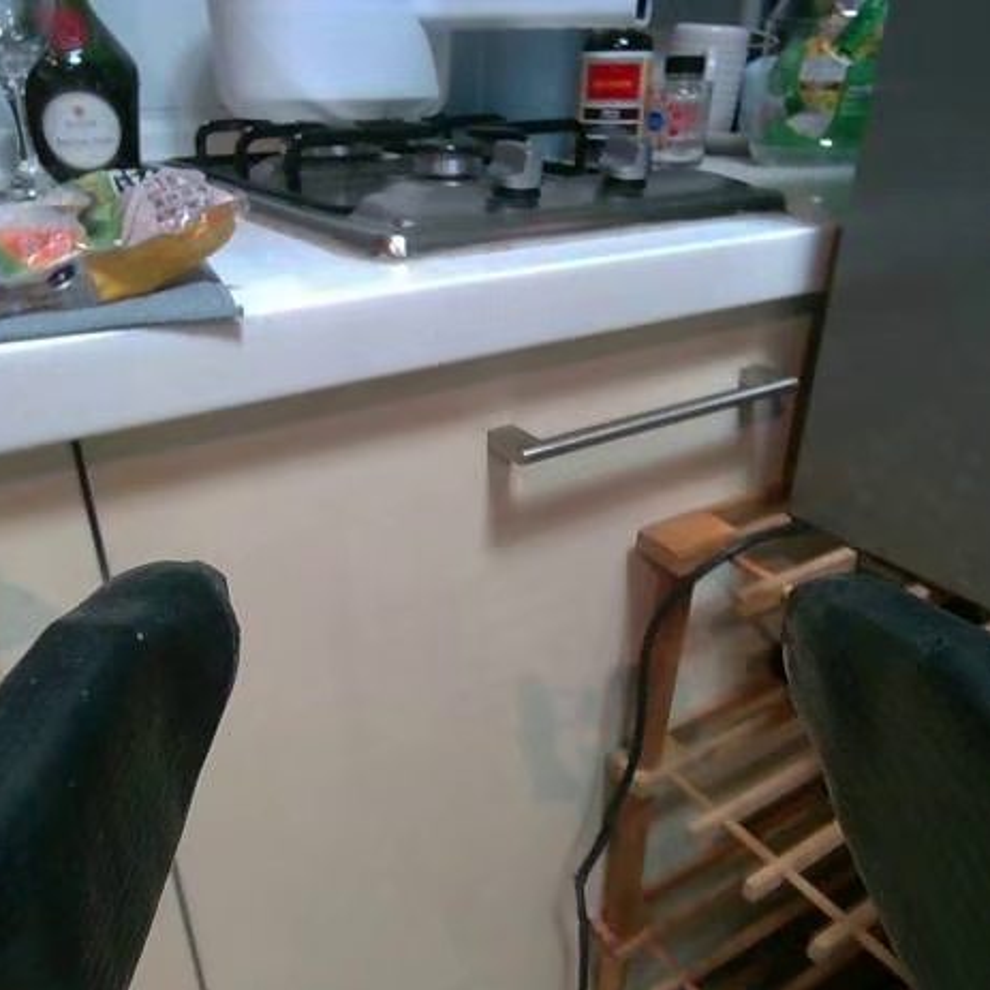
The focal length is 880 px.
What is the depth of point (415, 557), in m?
0.447
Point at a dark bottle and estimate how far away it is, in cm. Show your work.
Pixel: (84, 80)
Edge pixels: (26, 89), (137, 89)
Apparent size = 137 − 26 = 111 px
True size ≈ 8.5 cm
Depth = focal length × true size ÷ apparent size = 880 × 8.5 ÷ 111 = 67.4 cm
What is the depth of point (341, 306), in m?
0.358
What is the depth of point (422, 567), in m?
0.451
